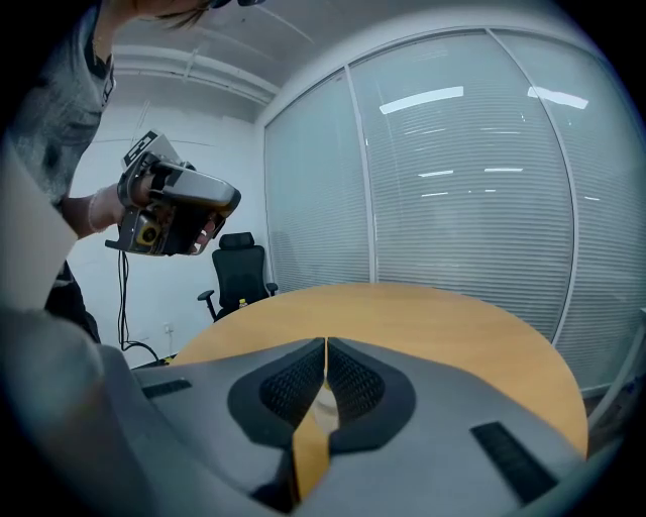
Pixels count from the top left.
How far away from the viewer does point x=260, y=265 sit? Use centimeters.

Estimated at 147.5 centimeters.

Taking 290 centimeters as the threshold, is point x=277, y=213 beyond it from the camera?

No

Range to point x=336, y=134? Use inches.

34.1 inches or so.

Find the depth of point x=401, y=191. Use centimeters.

Close to 71.3 centimeters.

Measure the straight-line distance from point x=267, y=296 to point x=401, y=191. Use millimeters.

About 1459 millimeters, straight-line.

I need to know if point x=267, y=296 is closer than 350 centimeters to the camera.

Yes

